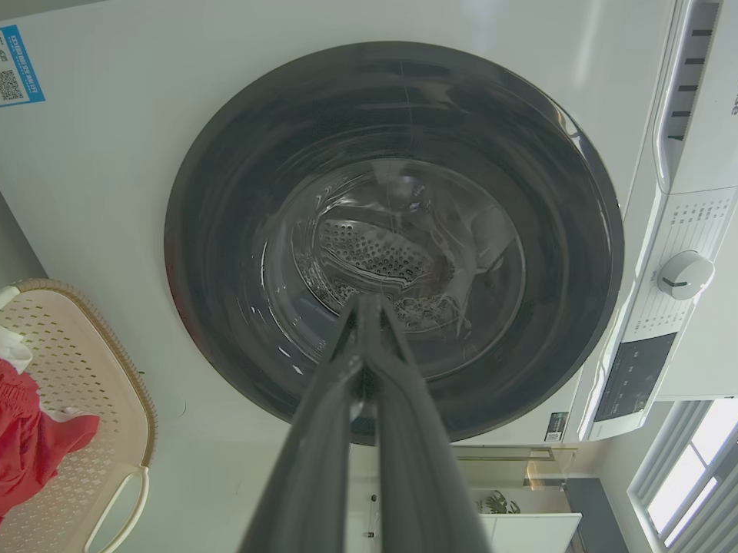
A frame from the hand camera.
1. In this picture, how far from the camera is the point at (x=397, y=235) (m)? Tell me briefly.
The range from the camera to the point at (x=397, y=235) is 0.477 metres.
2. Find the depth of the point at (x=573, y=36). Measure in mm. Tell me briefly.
The z-distance from the camera to the point at (x=573, y=36) is 328 millimetres.
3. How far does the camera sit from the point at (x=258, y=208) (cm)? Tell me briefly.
Measured from the camera, the point at (x=258, y=208) is 42.0 centimetres away.
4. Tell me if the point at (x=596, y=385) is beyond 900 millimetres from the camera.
No
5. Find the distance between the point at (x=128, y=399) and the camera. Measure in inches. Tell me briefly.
The depth of the point at (x=128, y=399) is 18.9 inches.
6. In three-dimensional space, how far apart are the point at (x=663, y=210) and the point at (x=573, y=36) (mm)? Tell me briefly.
As the crow flies, the point at (x=663, y=210) to the point at (x=573, y=36) is 217 millimetres.
